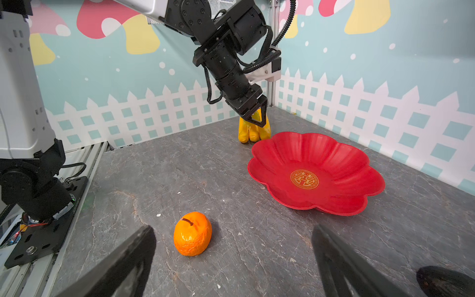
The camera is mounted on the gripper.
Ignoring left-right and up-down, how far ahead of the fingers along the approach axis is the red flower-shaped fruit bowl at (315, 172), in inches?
10.2
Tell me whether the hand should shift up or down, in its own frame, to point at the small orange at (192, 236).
down
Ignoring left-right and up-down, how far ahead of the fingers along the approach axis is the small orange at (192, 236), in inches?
4.0
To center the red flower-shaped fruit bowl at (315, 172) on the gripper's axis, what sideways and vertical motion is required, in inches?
7.9 to the right, 6.0 down
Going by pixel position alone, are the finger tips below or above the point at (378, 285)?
above
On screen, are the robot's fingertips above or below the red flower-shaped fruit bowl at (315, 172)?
below
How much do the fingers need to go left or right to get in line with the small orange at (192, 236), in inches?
2.4 to the left
